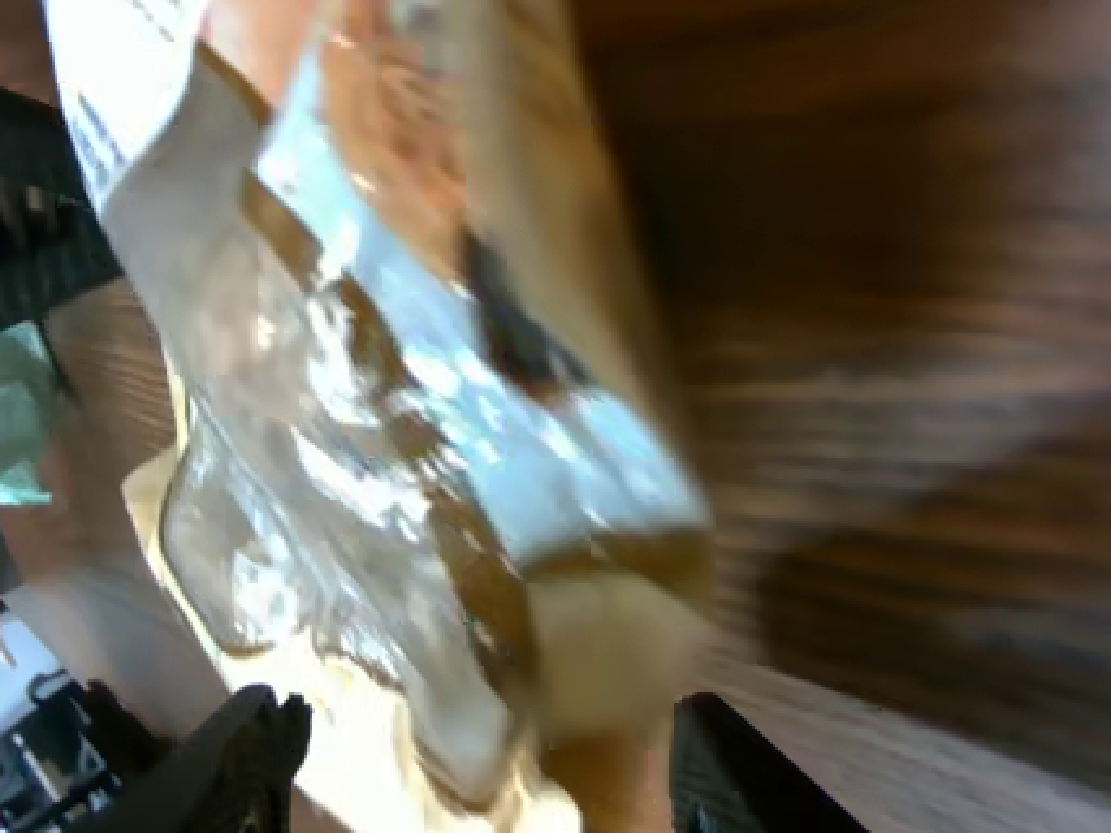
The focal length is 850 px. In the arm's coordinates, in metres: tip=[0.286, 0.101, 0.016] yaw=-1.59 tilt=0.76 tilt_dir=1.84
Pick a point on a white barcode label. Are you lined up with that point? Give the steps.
White barcode label: at (128, 1)
Spot straight below the gripper: (565, 670)
Gap right in the image ≈ -0.060 m
Gap up in the image ≈ 0.068 m
Image right, in the arm's axes = (cos(yaw), sin(yaw)) = (cos(-1.59), sin(-1.59)) = (-0.019, -1.000)
Image up, in the arm's axes = (-sin(yaw), cos(yaw)) = (1.000, -0.019)
Move = gap right * image right + gap up * image up = -0.060 * (-0.019, -1.000) + 0.068 * (1.000, -0.019) = (0.069, 0.059) m
Target = tip + move = (0.286, 0.101) + (0.069, 0.059) = (0.355, 0.160) m
Distance to move = sqrt(0.069^2 + 0.059^2) = 0.091 m
Lined up (within 0.02 m)? 0.091 >= 0.02, so no
